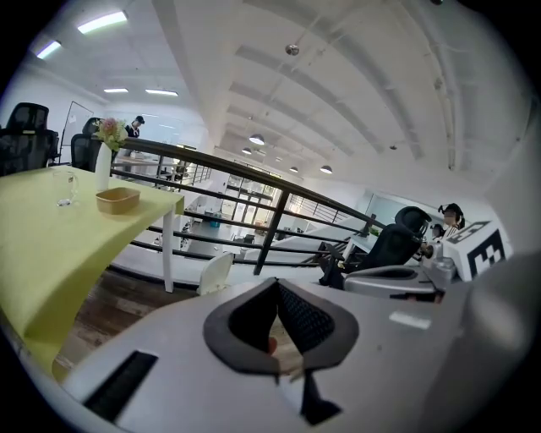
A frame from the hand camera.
Looking at point <371, 153> and the raised lid at <215, 273>, what sits nearer the lens is the raised lid at <215, 273>.
Looking at point <172, 129> and point <276, 143>, what sits nearer the lens is point <172, 129>.
Looking at point <335, 139> and point <265, 128>, what sits nearer the lens is point <335, 139>.
Looking at point <358, 114> and point <310, 330>, what sits nearer the lens is point <310, 330>.
